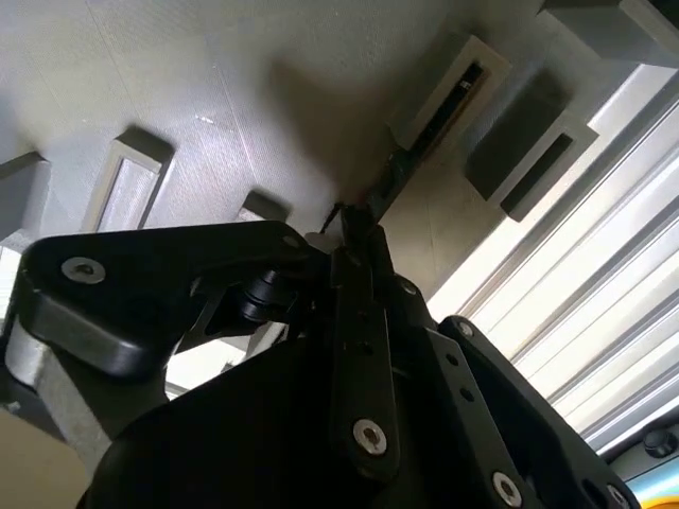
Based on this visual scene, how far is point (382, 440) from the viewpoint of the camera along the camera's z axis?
0.064m

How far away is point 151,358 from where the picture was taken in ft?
0.223

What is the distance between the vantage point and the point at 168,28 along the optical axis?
5.10 inches

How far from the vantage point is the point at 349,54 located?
0.134 m

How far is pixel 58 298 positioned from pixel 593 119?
17.2 centimetres

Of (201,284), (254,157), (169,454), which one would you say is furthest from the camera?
(254,157)

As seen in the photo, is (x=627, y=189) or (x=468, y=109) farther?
(x=627, y=189)

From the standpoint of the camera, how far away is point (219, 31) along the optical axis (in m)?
0.130

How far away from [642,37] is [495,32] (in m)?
0.042

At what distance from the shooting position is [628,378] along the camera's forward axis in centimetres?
22.0

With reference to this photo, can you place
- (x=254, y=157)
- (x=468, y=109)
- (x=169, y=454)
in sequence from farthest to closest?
1. (x=254, y=157)
2. (x=468, y=109)
3. (x=169, y=454)

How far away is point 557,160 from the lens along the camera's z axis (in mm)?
131

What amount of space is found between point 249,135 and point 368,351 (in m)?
0.095

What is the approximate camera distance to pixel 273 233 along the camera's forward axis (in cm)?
11.4

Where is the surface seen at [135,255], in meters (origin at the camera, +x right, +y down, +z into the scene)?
(-0.040, 0.000, 0.083)

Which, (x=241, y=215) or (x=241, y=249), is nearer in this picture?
(x=241, y=249)

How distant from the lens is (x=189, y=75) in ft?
0.448

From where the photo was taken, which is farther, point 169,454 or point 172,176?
point 172,176

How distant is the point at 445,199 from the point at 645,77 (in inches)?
3.15

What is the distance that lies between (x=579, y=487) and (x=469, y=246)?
0.108 m

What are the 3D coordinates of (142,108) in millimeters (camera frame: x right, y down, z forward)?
(-67, -49, 142)

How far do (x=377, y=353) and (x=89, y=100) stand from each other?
0.129 metres

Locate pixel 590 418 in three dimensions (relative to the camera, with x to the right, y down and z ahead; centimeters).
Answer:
(14.3, 9.4, 23.6)
